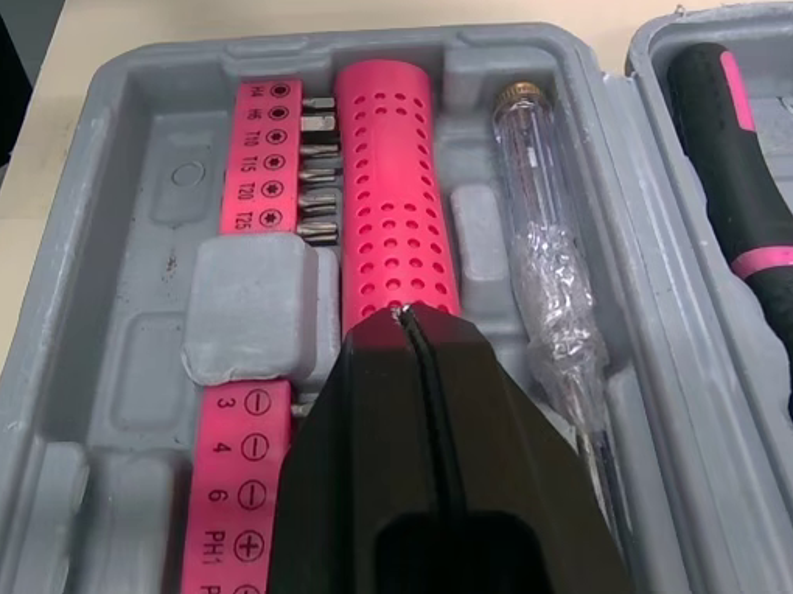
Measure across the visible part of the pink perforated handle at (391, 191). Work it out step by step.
Real size ≈ 1.9 cm
Endpoints: (344, 198), (436, 185)
Size in the image = √((436 - 344)² + (198 - 185)²) = 93 px
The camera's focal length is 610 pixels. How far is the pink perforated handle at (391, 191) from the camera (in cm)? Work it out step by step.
Distance from the camera = focal length × real size / size in the image = 610 × 1.9 / 93 = 12.5 cm
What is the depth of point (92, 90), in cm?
14.4
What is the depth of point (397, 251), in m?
0.117
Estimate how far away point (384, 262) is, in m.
0.116
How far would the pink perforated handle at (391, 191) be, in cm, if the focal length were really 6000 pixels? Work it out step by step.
Distance from the camera = focal length × real size / size in the image = 6000 × 1.9 / 93 = 122.6 cm
